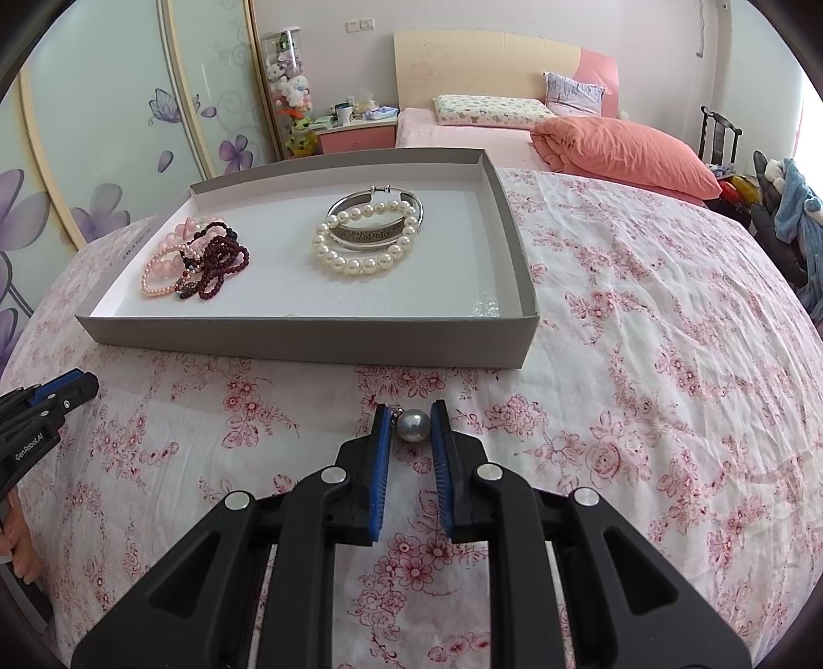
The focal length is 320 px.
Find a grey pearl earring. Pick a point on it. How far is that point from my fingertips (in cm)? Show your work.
Where the fingertips would meet: pixel (413, 421), depth ≈ 12.9 cm
Grey pearl earring: pixel (414, 425), depth ≈ 12.0 cm
Ahead = object depth − fingertip depth = 12.0 − 12.9 = -0.9 cm
Right of the fingertips ≈ 0.1 cm
Down from the fingertips ≈ -0.1 cm
Total distance = √(ahead² + right² + down²) = √((-0.9)² + 0.1² + (-0.1)²) = 0.9 cm
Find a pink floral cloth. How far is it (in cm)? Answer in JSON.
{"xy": [643, 361], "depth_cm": 13.7}
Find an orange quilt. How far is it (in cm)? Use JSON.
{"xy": [628, 155], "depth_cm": 73.4}
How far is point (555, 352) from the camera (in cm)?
14.7
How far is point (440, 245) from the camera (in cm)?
20.4
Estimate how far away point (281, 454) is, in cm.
12.2
